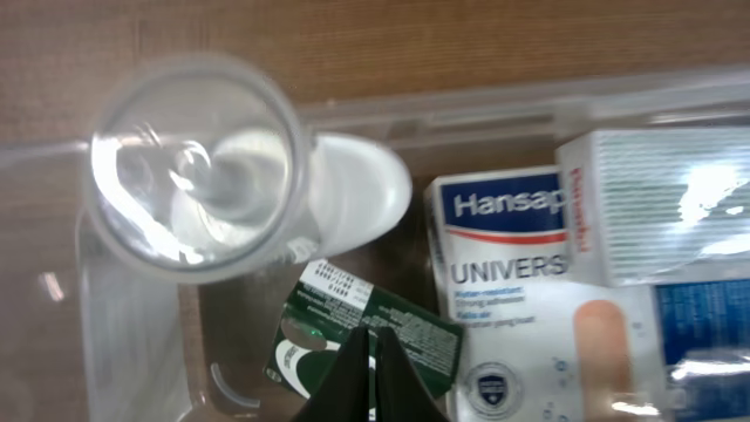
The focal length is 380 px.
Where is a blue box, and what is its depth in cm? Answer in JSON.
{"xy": [703, 328], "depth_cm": 14.4}
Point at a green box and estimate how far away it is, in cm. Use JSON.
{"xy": [409, 334], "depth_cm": 13.6}
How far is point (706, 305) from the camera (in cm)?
14.5
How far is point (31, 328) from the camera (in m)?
0.196
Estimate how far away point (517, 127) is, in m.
0.190
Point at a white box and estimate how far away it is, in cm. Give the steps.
Position in the image: (656, 201)
Edges: (652, 129), (657, 283)
Apparent size = √((657 - 652)² + (283 - 129)²) = 154 px
Physical size ≈ 4.9 cm
Distance from the camera = focal length × physical size / apparent size = 380 × 4.9 / 154 = 12.1 cm
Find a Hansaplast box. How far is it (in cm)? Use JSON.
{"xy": [498, 258], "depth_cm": 14.3}
